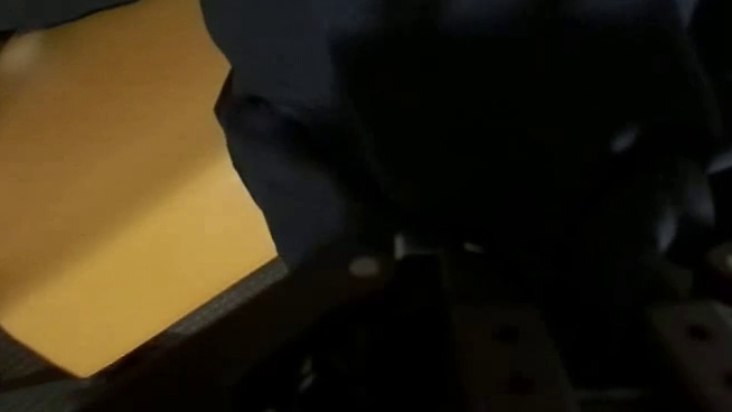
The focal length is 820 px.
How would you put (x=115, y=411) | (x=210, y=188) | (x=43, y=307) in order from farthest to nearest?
(x=43, y=307) → (x=210, y=188) → (x=115, y=411)

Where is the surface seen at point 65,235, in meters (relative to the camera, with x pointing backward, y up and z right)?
(-0.785, -0.028, -0.287)

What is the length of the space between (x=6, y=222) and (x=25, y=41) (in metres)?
0.228

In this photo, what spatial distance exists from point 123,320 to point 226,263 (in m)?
0.127

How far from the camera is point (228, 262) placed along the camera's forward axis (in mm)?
805

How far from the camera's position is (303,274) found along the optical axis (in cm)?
12.0

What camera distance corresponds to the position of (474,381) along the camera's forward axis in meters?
0.092

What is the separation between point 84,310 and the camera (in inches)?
32.28

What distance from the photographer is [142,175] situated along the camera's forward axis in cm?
75.2

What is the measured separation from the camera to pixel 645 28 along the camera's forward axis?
0.143m

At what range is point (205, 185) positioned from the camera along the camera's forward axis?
2.430 feet

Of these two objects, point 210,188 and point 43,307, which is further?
point 43,307

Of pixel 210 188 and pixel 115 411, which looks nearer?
pixel 115 411

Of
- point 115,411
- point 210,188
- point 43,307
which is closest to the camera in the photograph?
point 115,411

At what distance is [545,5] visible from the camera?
145mm

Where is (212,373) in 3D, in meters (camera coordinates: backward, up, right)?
(-0.099, -0.020, -0.018)

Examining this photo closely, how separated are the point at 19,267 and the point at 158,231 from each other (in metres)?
0.165

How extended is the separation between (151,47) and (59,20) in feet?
0.475

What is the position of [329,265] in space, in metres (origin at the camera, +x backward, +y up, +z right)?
(-0.121, -0.009, -0.005)

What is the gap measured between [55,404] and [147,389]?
211.2 centimetres

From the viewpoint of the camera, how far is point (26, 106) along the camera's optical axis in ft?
2.859

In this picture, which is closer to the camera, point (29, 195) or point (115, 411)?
point (115, 411)

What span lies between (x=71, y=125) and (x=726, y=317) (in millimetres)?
797
